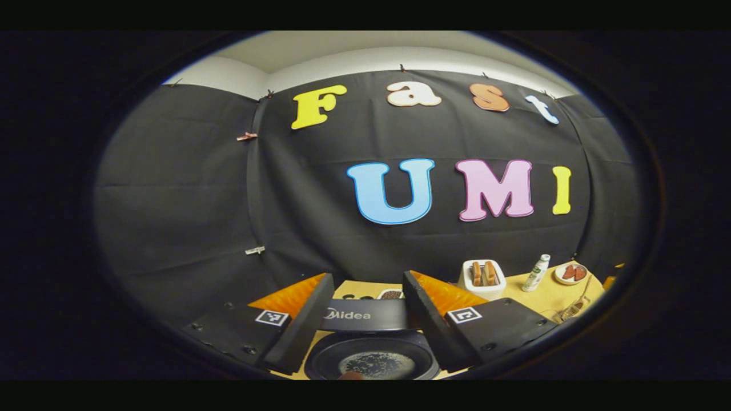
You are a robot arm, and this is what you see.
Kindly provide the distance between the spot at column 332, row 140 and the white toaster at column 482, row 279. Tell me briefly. approx 81cm
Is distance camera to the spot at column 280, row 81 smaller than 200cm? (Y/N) Y.
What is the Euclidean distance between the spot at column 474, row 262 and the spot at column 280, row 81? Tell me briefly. Best guess: 143cm.
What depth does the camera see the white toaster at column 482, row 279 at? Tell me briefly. Looks like 42cm.
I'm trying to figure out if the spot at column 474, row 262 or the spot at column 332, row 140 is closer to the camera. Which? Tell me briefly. Looks like the spot at column 474, row 262.
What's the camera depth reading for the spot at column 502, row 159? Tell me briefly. Maybe 55cm.
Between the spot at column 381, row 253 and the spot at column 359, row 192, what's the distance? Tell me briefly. roughly 30cm
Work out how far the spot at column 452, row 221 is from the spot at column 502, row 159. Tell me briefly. The distance is about 37cm.
